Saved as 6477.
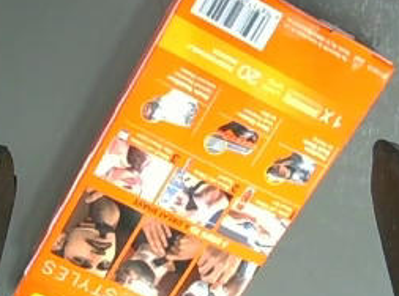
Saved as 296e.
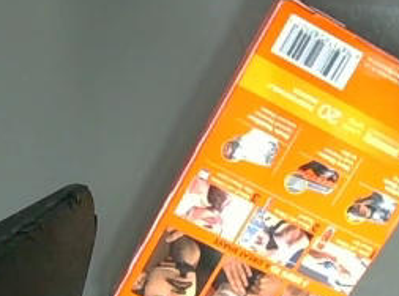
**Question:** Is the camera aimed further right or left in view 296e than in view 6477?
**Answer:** left

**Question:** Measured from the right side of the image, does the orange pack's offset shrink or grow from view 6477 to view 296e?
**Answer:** shrink

